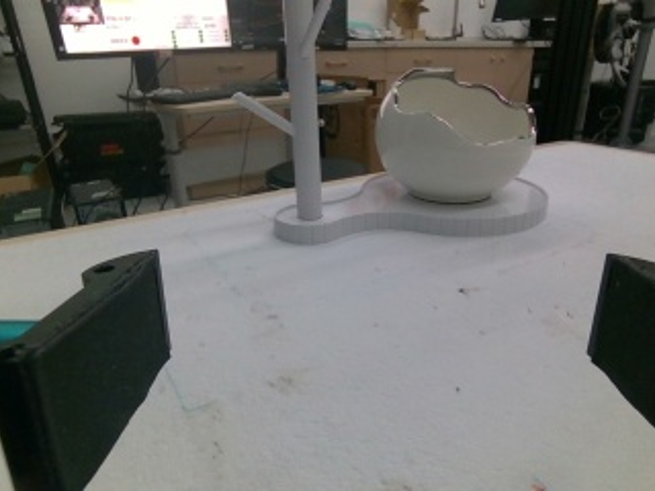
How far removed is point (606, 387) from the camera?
192 mm

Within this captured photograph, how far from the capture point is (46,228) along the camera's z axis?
1.330 m

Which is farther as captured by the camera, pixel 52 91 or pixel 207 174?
pixel 52 91

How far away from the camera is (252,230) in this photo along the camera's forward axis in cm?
38.0

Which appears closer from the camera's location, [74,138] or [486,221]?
[486,221]

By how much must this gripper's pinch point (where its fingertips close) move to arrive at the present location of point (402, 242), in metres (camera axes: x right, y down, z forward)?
(0.047, -0.010, 0.236)

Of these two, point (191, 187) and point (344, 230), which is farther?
point (191, 187)

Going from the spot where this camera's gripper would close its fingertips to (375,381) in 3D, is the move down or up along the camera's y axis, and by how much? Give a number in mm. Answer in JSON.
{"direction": "down", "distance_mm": 54}

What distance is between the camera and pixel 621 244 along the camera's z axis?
1.098 feet

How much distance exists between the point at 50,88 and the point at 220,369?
3.018m

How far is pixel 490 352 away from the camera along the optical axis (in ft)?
0.713

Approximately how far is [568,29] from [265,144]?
8.123 ft

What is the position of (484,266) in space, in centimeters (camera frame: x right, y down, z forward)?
(10.8, 1.5, 30.5)

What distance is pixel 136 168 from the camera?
2.427 metres

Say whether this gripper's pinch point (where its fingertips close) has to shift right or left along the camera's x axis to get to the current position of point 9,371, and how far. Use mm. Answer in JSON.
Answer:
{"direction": "left", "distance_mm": 49}

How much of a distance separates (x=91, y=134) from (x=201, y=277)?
2410mm

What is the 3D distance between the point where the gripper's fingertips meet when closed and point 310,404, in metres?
0.097

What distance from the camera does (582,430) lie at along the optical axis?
0.170 m

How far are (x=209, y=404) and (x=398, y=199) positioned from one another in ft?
0.864

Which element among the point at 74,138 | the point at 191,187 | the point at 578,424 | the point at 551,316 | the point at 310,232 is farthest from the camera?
the point at 74,138

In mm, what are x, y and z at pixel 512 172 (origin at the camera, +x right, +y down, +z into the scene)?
(153, -60, 365)

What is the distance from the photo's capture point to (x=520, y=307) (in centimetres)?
25.5

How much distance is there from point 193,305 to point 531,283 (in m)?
0.211

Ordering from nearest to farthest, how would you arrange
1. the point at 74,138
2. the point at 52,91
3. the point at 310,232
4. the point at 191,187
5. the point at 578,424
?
1. the point at 578,424
2. the point at 310,232
3. the point at 191,187
4. the point at 74,138
5. the point at 52,91

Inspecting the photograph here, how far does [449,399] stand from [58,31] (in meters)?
1.685

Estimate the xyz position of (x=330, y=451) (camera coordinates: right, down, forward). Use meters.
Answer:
(0.001, 0.077, 0.165)

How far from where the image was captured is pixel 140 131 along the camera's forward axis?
2338 millimetres
